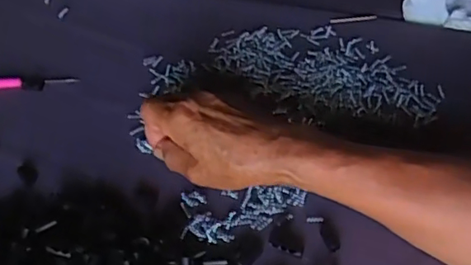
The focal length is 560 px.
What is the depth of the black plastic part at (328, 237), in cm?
41.0
